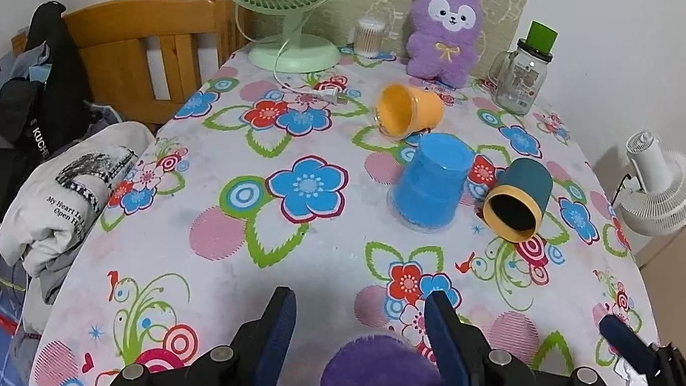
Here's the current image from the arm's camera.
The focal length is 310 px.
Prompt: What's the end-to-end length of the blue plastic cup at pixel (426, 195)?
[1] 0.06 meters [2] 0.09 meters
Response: [2]

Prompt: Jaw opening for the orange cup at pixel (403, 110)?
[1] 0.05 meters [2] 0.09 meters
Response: [2]

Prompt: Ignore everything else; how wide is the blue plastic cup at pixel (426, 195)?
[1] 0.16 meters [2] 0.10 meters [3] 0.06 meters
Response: [3]

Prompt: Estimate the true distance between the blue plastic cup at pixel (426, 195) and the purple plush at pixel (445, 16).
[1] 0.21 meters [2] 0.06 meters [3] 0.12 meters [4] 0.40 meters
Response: [4]

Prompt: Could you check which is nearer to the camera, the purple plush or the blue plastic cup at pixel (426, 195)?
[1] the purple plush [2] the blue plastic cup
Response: [2]

